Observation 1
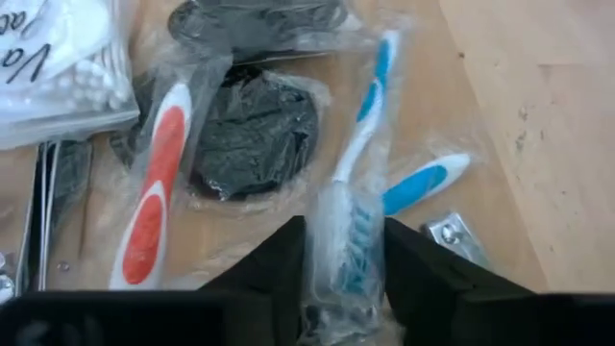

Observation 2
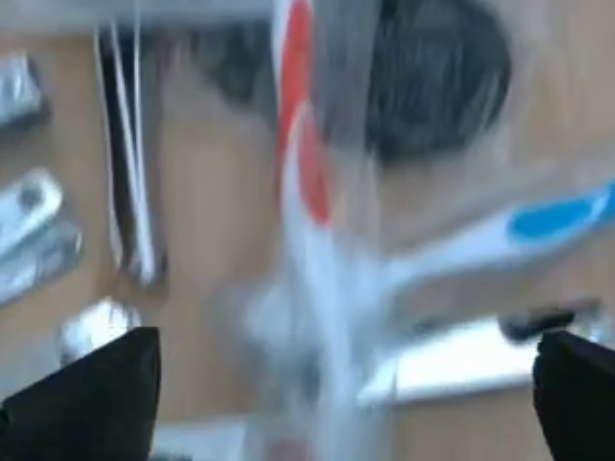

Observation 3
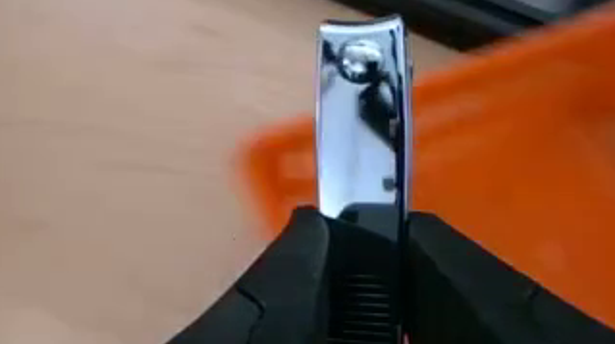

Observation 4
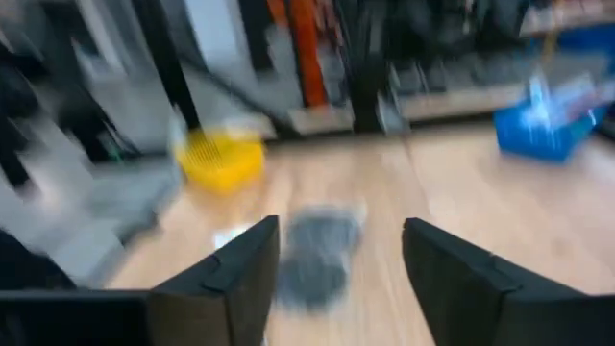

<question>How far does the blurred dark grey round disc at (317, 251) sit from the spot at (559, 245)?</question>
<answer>Best guess: 26 cm.</answer>
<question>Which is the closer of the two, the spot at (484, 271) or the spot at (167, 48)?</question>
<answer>The spot at (484, 271), I think.</answer>
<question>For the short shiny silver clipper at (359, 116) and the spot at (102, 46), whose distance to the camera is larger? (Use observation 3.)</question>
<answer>The spot at (102, 46) lies farther out.</answer>
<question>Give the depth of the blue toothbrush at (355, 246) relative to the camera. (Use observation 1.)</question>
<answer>That's 9 cm.</answer>
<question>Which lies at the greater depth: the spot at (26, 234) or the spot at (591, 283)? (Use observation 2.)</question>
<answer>The spot at (591, 283), by depth.</answer>
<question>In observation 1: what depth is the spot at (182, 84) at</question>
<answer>Looks like 13 cm.</answer>
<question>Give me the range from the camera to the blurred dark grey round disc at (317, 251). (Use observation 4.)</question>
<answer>Roughly 37 cm from the viewpoint.</answer>
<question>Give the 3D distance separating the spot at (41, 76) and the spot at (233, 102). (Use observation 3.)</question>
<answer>Roughly 7 cm in a straight line.</answer>
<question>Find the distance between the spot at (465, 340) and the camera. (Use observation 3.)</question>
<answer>Approximately 7 cm.</answer>
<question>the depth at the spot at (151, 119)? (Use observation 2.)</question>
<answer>The depth is 16 cm.</answer>
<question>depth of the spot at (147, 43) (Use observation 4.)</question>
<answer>It's roughly 54 cm from the lens.</answer>
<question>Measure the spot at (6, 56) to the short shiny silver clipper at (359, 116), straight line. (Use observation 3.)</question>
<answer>roughly 19 cm</answer>
